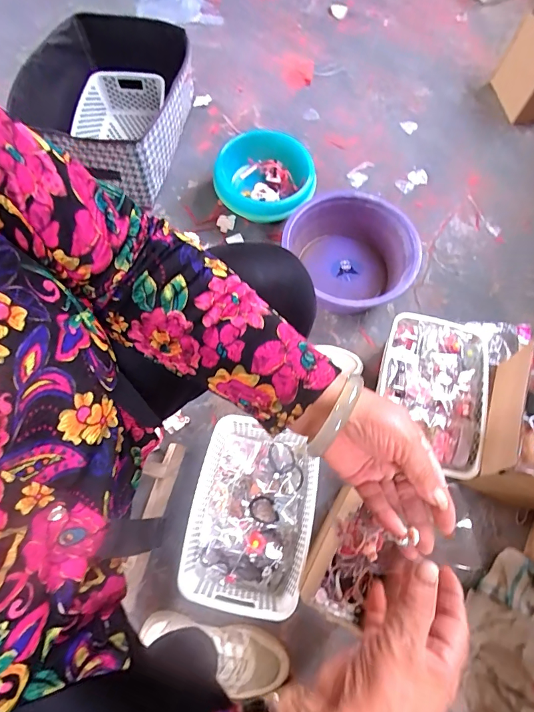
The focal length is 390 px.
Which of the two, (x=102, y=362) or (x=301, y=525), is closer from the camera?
(x=102, y=362)

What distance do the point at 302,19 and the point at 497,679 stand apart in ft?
6.381

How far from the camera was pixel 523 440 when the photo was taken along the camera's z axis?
0.609 metres

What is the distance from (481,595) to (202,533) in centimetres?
49.9

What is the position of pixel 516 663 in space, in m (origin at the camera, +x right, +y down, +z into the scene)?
(0.395, 0.487, 0.622)

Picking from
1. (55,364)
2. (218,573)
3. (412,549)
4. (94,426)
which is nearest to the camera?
(55,364)

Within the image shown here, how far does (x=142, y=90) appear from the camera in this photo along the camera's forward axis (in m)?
1.107

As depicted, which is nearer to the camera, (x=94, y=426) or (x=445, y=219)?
(x=94, y=426)

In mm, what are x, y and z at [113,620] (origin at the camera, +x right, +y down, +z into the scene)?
(-143, 247, 366)

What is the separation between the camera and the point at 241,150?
103.0 centimetres

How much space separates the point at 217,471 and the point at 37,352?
0.555 meters

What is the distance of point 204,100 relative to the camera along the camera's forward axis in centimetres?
118.8

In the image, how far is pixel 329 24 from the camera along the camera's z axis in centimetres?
144.5

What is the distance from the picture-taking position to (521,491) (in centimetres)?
65.8

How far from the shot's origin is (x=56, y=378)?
243 mm

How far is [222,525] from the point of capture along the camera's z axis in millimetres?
689

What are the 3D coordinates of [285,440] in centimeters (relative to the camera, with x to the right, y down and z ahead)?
(3.5, 15.9, 74.2)

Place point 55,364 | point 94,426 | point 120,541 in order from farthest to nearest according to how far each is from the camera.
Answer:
point 120,541
point 94,426
point 55,364

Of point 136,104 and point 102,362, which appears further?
point 136,104

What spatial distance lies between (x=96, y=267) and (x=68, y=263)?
20 mm

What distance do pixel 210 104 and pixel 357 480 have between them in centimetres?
123.9

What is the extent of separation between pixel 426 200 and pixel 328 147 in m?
0.305

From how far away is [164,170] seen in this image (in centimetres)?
100.1
